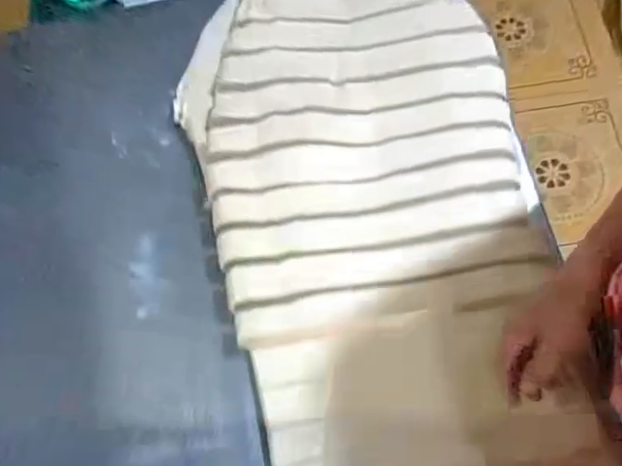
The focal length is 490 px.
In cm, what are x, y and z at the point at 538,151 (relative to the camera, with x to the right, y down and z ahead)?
(73.0, -26.5, 148.8)

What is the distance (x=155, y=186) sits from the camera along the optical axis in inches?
28.95

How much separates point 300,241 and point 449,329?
8.27 inches

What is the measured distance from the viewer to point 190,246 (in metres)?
0.69

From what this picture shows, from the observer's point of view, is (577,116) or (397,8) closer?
(397,8)

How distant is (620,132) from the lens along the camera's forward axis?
1.45m

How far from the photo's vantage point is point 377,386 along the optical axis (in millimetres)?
557

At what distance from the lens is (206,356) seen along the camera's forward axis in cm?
65.1

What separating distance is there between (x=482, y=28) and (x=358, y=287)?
1.345ft

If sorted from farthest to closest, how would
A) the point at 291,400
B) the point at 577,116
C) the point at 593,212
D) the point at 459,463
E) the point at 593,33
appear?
1. the point at 593,33
2. the point at 577,116
3. the point at 593,212
4. the point at 291,400
5. the point at 459,463

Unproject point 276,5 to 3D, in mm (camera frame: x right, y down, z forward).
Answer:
(-41, -312, 731)

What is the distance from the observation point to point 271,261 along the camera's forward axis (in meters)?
0.61

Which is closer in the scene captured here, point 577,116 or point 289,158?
point 289,158

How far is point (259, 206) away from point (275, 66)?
207 mm

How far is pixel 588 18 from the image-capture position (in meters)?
1.72

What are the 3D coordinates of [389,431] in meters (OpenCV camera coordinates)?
(0.091, 0.232, 0.541)

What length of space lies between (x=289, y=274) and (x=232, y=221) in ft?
0.33

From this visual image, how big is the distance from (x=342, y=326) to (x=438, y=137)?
0.28 metres

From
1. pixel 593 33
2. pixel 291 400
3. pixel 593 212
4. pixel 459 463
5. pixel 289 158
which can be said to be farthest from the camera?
pixel 593 33

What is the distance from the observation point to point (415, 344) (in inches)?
21.95

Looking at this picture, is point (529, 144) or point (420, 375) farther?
point (529, 144)

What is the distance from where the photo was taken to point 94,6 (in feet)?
4.17

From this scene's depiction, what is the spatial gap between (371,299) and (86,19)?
1072mm
